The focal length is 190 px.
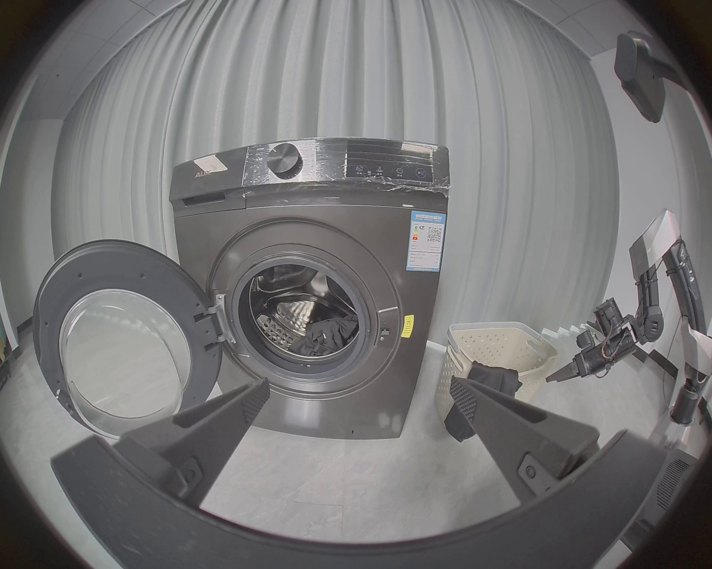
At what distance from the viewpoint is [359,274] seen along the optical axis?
37.3cm

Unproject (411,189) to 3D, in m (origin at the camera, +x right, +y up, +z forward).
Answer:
(0.095, 0.162, 0.305)

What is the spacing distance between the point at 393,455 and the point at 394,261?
63.0 centimetres

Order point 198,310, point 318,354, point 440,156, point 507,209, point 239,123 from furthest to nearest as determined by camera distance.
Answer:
1. point 507,209
2. point 239,123
3. point 318,354
4. point 198,310
5. point 440,156

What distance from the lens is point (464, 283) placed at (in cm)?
94.6

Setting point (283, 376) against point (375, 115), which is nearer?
point (283, 376)

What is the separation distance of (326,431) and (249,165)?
74.6 cm

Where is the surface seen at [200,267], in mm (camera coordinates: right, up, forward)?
(-356, 36, 366)

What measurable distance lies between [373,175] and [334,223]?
10.7 cm

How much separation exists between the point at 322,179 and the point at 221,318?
39.5cm

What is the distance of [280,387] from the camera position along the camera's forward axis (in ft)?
1.545

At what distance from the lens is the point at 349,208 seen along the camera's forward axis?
32.2cm

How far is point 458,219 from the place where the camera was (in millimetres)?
862

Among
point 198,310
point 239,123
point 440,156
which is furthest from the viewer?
point 239,123

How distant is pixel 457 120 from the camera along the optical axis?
26.67 inches

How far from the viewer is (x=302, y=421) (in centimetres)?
51.3

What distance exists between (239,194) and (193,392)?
463 mm

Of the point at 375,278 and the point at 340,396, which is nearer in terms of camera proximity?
the point at 375,278

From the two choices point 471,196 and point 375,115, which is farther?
point 471,196

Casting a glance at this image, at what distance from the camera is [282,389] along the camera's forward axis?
0.471 metres

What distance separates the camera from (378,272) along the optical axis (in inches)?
14.46

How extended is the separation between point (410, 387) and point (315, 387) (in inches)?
9.87

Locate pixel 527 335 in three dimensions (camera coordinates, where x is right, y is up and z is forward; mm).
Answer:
(692, -211, 597)
